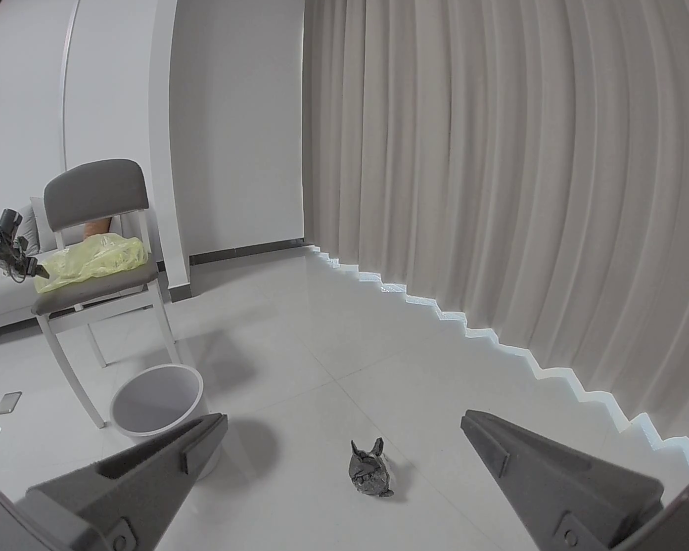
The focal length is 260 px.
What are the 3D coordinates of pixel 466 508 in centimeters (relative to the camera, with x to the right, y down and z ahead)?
(28.8, 53.4, 42.1)

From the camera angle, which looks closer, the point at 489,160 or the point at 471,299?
the point at 489,160

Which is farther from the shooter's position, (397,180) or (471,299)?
(397,180)

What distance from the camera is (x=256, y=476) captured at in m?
0.510

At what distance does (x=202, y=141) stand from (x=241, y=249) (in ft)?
3.270

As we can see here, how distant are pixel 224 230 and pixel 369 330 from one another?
1.645 m

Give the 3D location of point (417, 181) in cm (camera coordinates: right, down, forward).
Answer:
(37.5, -48.9, 126.7)

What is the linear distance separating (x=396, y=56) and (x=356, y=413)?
5.645ft

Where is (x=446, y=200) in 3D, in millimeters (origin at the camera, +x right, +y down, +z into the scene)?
(502, -374, 1201)

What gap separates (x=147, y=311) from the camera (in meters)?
1.284

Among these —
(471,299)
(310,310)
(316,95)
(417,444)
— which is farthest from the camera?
(316,95)

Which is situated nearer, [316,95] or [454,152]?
[454,152]

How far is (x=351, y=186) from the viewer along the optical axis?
5.775 feet

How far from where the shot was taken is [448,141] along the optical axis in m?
1.132

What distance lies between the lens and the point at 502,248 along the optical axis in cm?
97.4

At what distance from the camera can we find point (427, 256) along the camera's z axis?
1.333 metres

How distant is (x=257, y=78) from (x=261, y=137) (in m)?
0.552

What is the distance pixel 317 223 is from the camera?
2.329 metres

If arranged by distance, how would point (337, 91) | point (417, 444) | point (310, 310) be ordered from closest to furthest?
point (417, 444), point (310, 310), point (337, 91)

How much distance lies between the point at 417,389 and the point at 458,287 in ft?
1.999

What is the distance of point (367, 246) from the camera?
1736mm

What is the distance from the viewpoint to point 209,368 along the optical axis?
885mm

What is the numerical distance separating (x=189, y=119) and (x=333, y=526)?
2.539 metres
